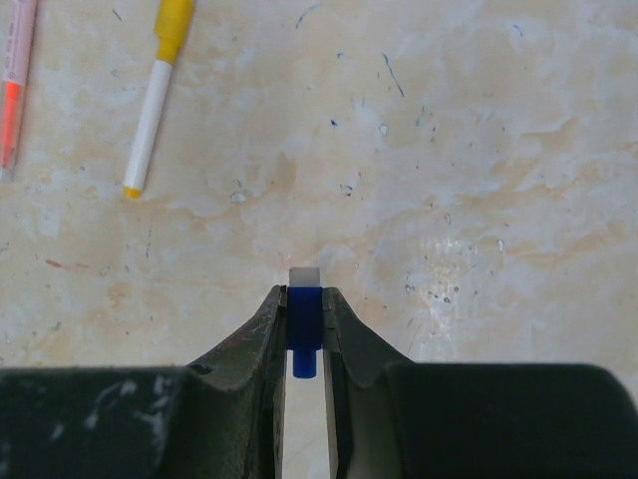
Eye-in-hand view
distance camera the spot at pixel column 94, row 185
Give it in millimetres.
214 millimetres or so.
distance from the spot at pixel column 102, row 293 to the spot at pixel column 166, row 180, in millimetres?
I get 73 millimetres.
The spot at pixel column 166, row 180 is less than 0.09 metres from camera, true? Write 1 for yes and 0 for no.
0
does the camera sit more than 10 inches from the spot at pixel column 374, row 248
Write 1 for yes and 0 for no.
0
